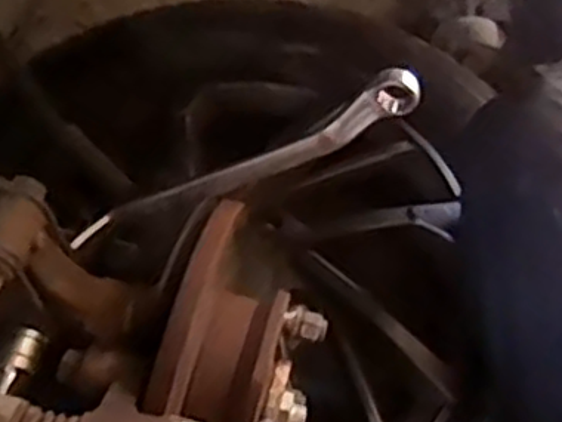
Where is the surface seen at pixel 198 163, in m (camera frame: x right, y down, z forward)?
(-0.070, -0.040, 0.768)

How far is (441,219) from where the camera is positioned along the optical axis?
708 mm

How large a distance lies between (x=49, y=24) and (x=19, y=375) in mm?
725

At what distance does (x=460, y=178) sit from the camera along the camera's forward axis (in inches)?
28.06

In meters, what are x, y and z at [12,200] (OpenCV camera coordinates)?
(-0.119, -0.004, 0.403)

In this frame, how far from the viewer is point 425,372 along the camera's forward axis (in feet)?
2.136

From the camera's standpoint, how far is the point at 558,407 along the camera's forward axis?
21.13 inches

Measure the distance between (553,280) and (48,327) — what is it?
31.7 cm

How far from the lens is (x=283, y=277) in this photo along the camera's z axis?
0.705 m

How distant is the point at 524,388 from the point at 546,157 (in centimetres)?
15.7

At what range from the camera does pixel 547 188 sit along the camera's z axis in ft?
1.821

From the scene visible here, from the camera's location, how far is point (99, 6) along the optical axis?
1.076m

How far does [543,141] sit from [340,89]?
0.255 metres

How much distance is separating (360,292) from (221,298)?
0.203m

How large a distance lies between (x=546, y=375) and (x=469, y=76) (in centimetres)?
33.0

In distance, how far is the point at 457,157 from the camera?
72.8cm

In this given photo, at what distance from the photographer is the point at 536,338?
555 mm

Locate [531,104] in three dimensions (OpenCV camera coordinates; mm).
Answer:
(178, -76, 598)
